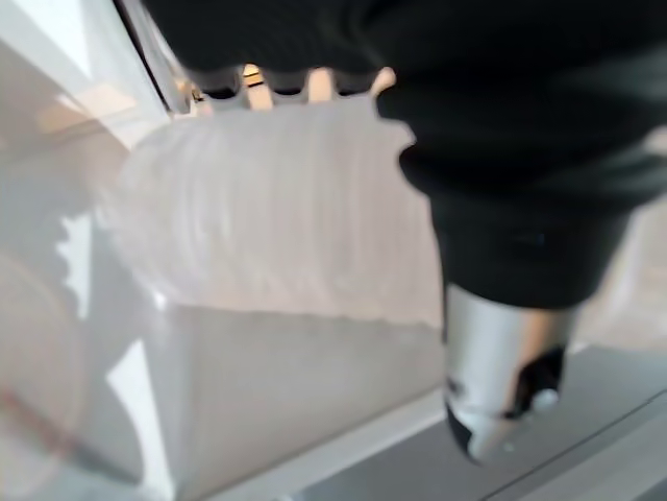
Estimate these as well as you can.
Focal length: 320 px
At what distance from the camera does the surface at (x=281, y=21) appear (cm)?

7 cm, roughly.

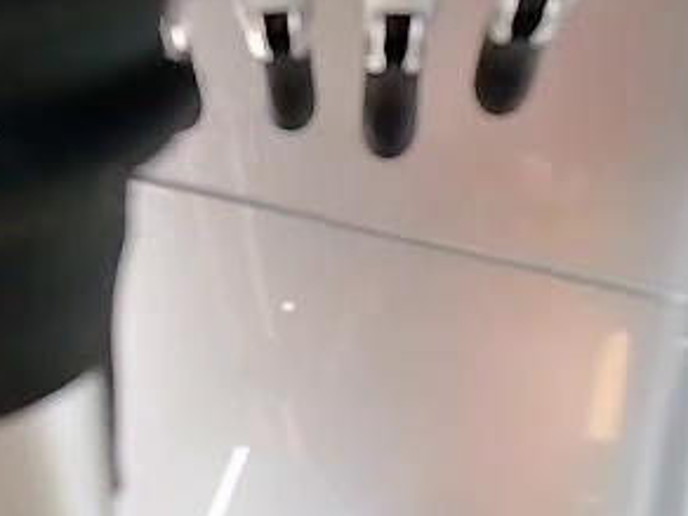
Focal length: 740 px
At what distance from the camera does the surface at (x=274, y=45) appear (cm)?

17 cm, roughly.

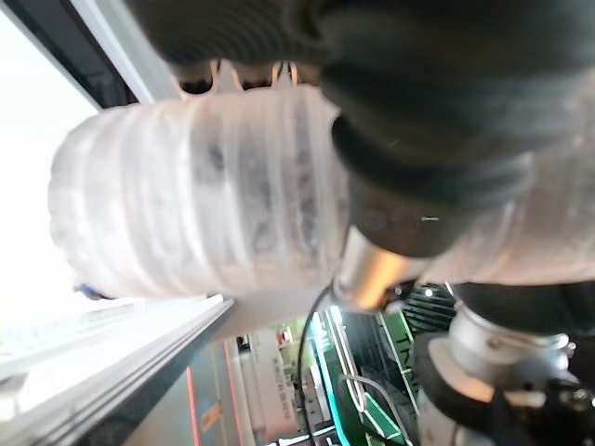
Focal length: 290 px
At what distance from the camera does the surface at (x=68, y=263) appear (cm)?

11 cm, roughly.

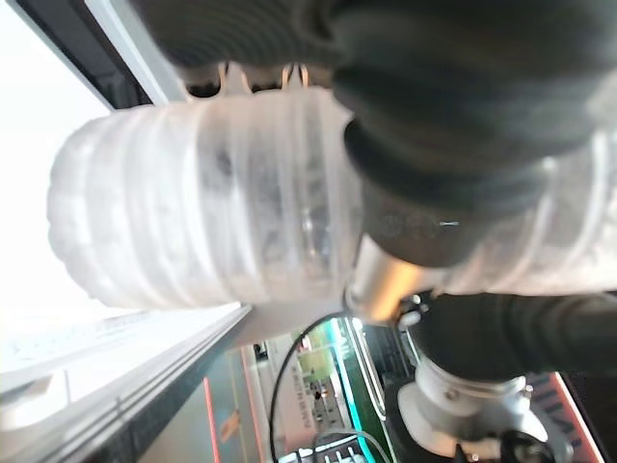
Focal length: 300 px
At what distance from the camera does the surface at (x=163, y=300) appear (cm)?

12 cm, roughly.

